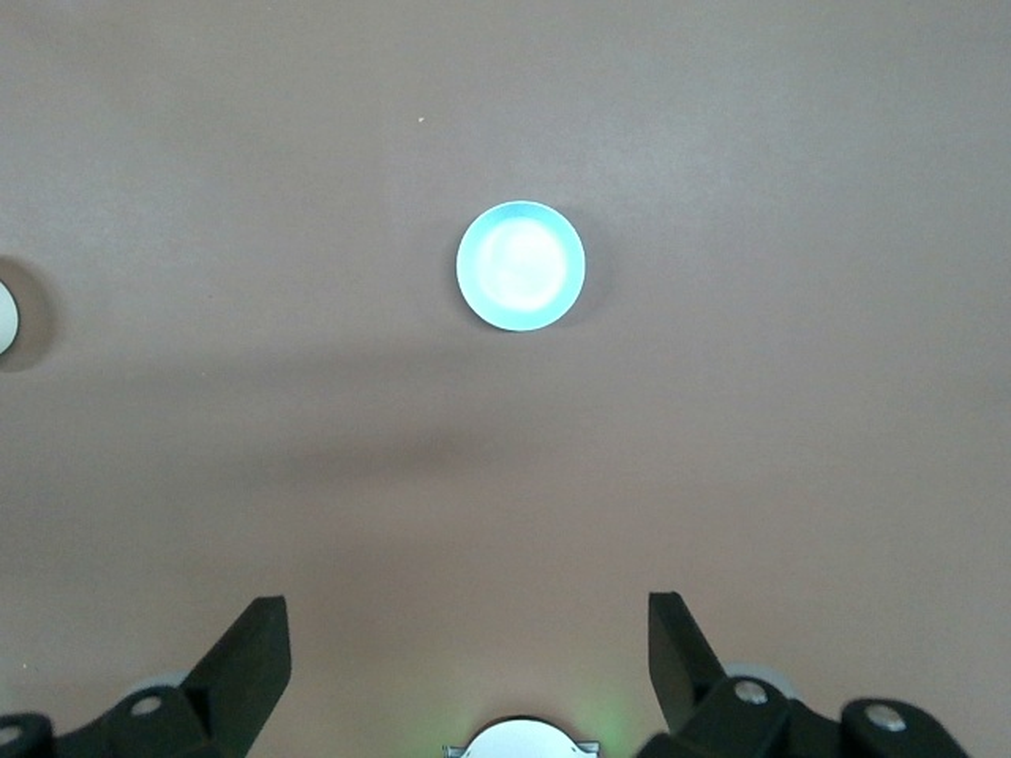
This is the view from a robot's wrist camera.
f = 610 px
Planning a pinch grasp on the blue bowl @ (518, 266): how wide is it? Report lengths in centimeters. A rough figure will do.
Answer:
13 centimeters
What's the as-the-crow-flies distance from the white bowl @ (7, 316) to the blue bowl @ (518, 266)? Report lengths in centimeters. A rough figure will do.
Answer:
53 centimeters
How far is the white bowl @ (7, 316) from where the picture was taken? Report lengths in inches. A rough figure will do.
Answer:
24 inches
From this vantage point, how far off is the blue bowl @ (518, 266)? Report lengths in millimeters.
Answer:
607 millimeters
